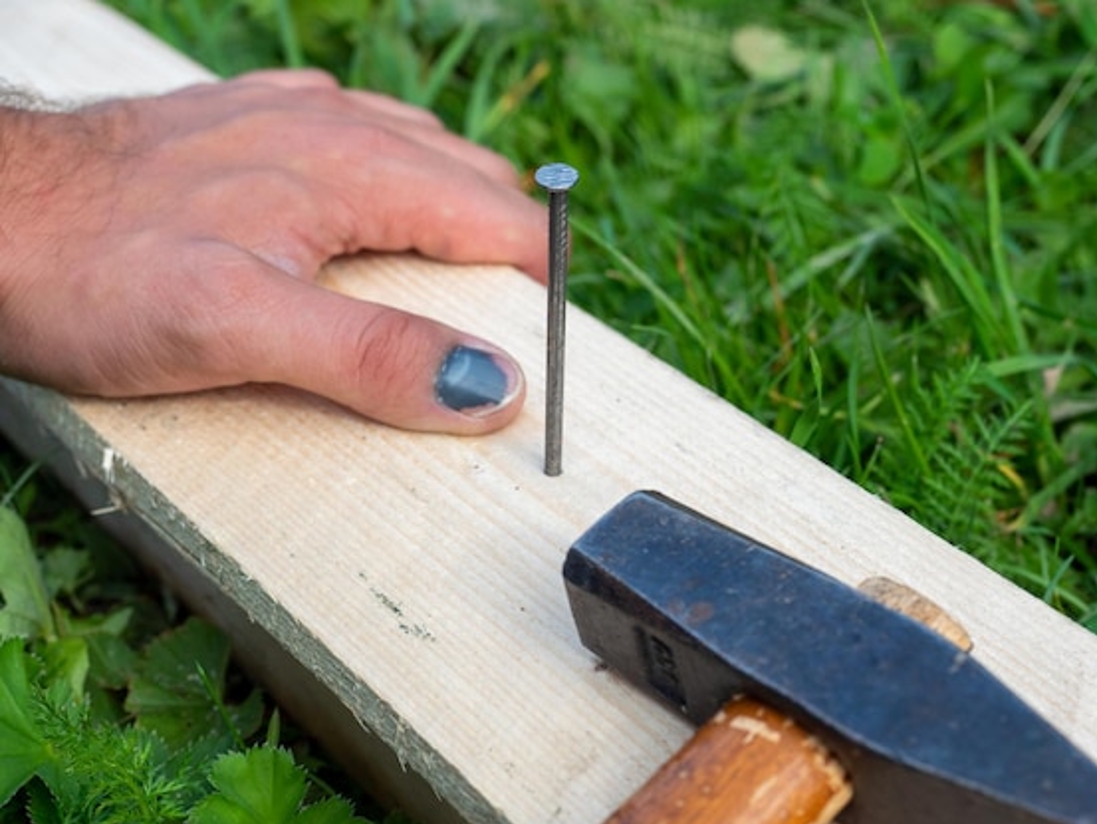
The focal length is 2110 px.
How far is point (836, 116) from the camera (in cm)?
78.9
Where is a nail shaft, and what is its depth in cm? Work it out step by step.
Location: (556, 306)
Edge pixels: (552, 473), (560, 163)
Size in pixels = sqrt((560 - 552)^2 + (473 - 163)^2) = 310 px
Physical size ≈ 7.5 cm
Distance from the camera = focal length * physical size / size in pixels = 2110 * 7.5 / 310 = 51.0 cm
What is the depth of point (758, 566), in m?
0.484
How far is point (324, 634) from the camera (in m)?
0.528
